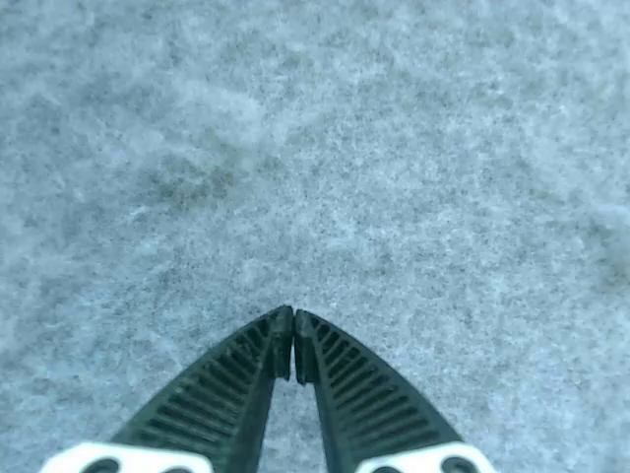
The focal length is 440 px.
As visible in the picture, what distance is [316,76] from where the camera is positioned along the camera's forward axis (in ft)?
0.48

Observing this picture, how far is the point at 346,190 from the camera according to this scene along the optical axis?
5.56 inches

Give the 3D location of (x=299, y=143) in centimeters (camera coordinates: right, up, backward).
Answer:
(-0.9, 3.0, -14.4)

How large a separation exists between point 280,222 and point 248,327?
39 millimetres

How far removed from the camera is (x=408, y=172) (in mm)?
142

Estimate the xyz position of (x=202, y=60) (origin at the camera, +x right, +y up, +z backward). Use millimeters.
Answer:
(-41, 59, -148)

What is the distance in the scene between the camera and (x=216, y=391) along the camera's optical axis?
94 mm

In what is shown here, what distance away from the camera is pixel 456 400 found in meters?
0.13

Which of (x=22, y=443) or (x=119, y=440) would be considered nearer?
(x=119, y=440)

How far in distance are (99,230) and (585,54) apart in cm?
16.7

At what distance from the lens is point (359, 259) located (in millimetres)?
138

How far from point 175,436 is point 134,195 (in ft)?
0.28

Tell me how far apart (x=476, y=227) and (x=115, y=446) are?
11.1 cm

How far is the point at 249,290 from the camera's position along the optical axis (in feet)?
0.45

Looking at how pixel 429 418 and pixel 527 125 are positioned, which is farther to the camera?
pixel 527 125

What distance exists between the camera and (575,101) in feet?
0.47

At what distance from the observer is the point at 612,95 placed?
0.14 metres

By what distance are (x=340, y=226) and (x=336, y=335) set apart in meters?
0.04

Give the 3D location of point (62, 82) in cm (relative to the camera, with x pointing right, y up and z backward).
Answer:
(-8.8, 5.2, -14.8)

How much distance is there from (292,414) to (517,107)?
4.68 inches

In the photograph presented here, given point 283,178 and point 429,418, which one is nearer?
point 429,418
